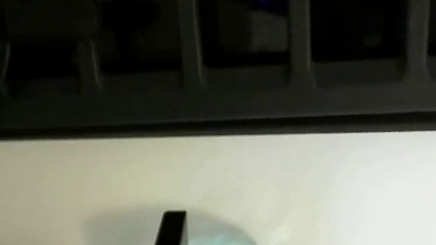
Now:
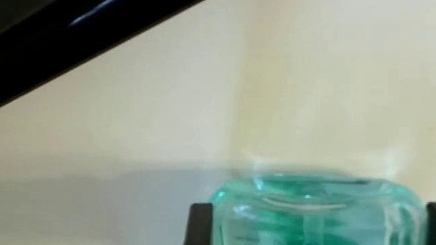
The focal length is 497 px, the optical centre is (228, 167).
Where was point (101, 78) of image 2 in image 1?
[218, 154]
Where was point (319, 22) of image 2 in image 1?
[371, 180]
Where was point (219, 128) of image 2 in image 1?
[283, 213]
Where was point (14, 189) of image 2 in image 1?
[118, 196]
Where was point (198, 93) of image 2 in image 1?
[279, 188]
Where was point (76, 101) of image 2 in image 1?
[193, 160]
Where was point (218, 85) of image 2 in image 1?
[294, 189]
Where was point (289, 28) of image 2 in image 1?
[352, 176]
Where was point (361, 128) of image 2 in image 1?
out of view
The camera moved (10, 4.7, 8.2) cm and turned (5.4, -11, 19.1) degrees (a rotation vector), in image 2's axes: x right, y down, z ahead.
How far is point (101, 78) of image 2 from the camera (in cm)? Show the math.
In image 1: (218, 154)
Lens distortion: small
Without the rotation = (218, 154) rotated by (-5.4, 11, -19.1) degrees = (317, 188)
Disparity in x = 317 - 101 = 216 px
Pixels from centre = 317 - 228 = 89 px
Depth = (focal length · move right - pixels from centre · move ahead) / disparity = (497 · 10 - 89 · 8.2) / 216 = (4970 - 729.8) / 216 = 4240.2 / 216 = 19.6 cm
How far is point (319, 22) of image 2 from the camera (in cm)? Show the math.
In image 1: (371, 180)
Lens distortion: small
Without the rotation = (371, 180) rotated by (-5.4, 11, -19.1) degrees = (485, 161)
Disparity in x = 485 - 319 = 166 px
Pixels from centre = 485 - 228 = 257 px
Depth = (focal length · move right - pixels from centre · move ahead) / disparity = (497 · 10 - 257 · 8.2) / 166 = (4970 - 2107.4) / 166 = 2862.6 / 166 = 17.2 cm
